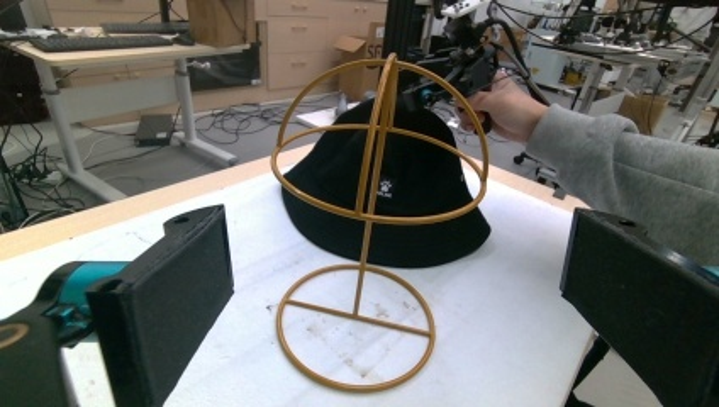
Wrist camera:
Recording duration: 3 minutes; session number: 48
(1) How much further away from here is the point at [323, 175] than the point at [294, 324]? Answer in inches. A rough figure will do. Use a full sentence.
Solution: With the point at [294, 324] set to zero depth, the point at [323, 175] sits at 7 inches.
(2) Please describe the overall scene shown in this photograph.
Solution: A gold-coloured wire stand with a domed top and a round base is positioned on a white tabletop, with a black bucket hat behind it. The dark jaws of a gripper are visible on both sides, and a person's arm in a grey sleeve reaches in from the right. The background shows a cluttered workspace with desks, drawers, cardboard boxes and cables on the floor.
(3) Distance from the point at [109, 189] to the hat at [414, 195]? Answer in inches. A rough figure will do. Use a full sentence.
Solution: The straight-line distance between the hat at [414, 195] and the point at [109, 189] is 62 inches.
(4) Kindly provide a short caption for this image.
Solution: Wire stand and bucket hat on a white table
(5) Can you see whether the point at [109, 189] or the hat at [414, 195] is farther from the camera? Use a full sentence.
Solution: Checking the point at [109, 189] against the hat at [414, 195], the farther from the camera turns out to be the point at [109, 189].
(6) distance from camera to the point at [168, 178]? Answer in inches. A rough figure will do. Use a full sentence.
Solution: Relative to the camera, the point at [168, 178] sits at a depth of 76 inches.
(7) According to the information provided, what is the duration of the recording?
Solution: 3 minutes
